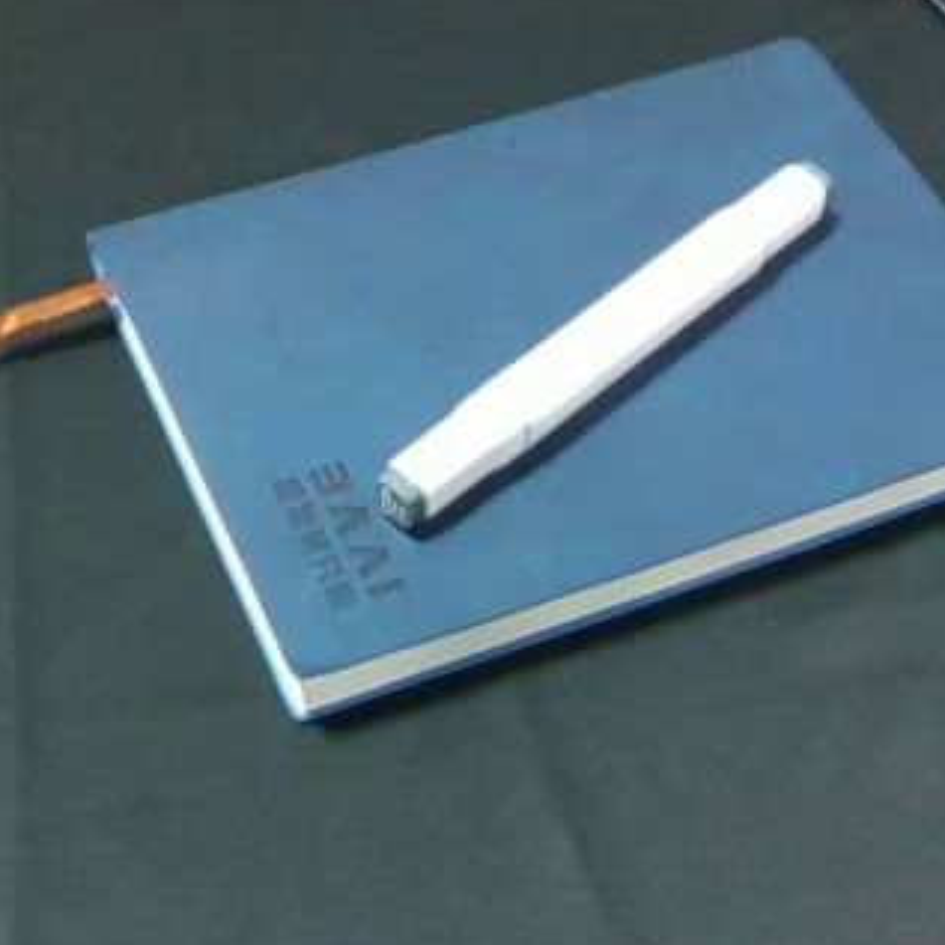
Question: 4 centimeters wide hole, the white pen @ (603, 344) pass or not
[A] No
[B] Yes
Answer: [B] Yes

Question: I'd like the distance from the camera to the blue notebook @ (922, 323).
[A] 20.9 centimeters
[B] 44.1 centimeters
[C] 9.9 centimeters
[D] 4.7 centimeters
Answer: [B] 44.1 centimeters

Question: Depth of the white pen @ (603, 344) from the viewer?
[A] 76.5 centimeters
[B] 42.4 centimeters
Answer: [B] 42.4 centimeters

